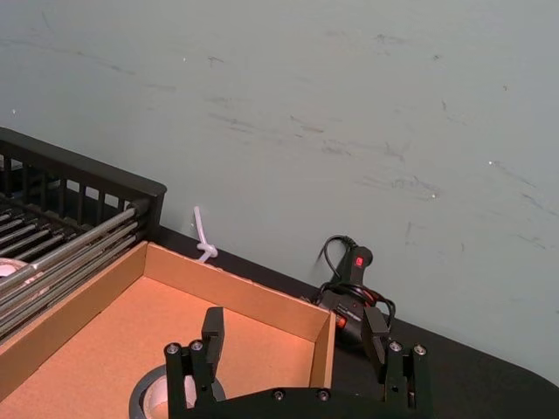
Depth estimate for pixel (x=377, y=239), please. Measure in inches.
15.7 in.

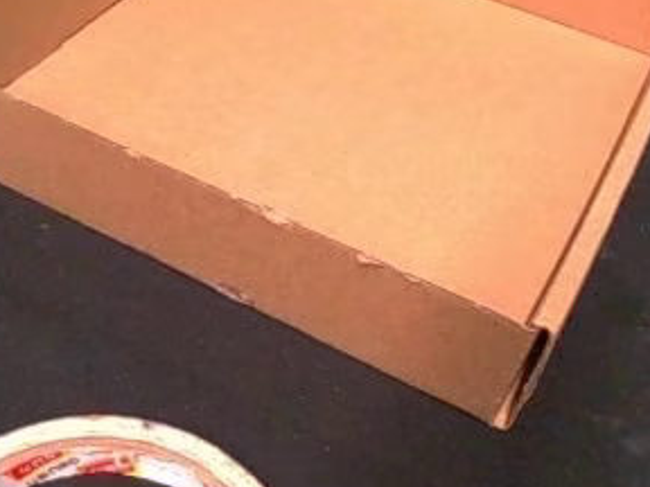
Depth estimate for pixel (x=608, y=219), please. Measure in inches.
8.9 in.

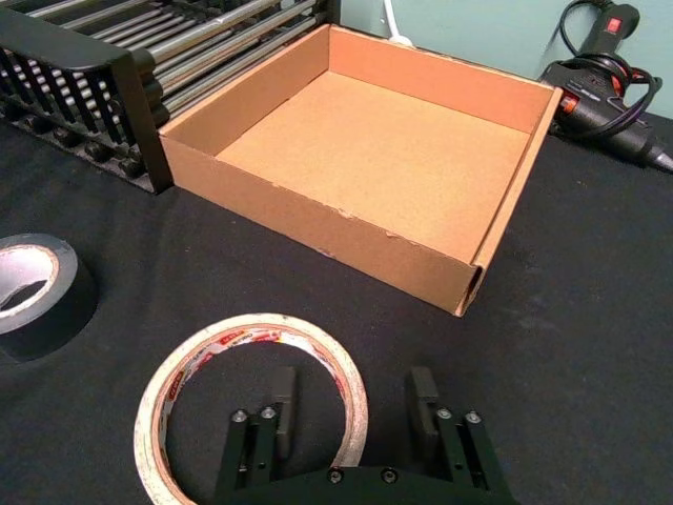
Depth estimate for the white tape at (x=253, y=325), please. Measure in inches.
7.7 in.

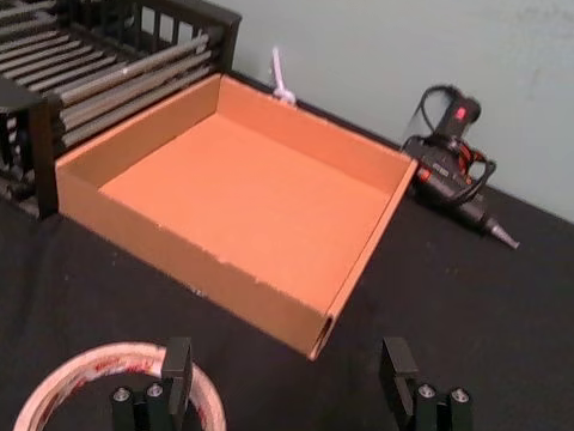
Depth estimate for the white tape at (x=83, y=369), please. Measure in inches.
9.0 in.

